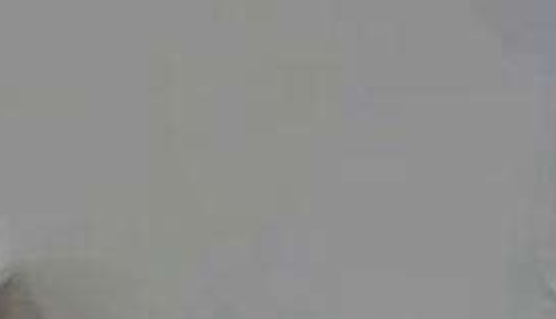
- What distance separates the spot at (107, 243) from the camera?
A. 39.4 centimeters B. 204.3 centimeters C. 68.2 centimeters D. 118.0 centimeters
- C. 68.2 centimeters
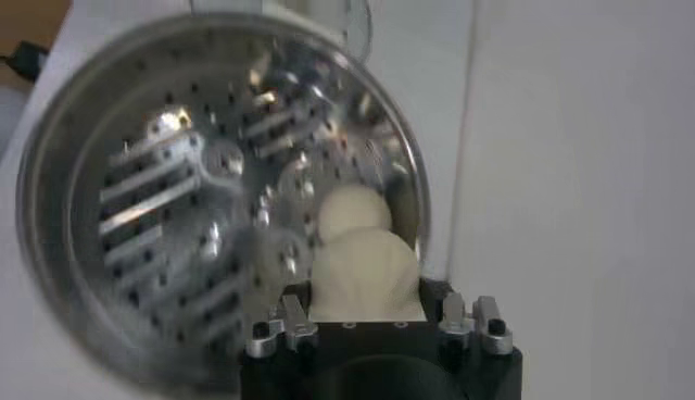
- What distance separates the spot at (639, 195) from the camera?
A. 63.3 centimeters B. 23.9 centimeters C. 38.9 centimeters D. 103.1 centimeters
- C. 38.9 centimeters
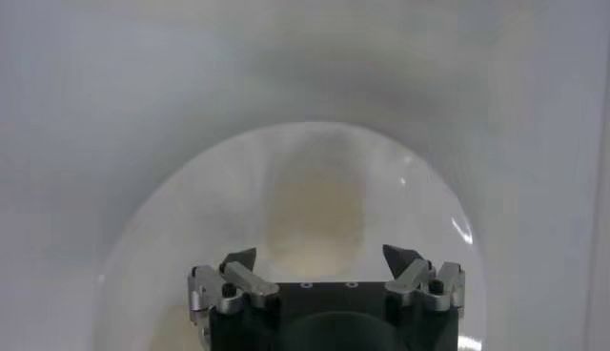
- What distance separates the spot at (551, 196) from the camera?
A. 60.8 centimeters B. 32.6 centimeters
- B. 32.6 centimeters
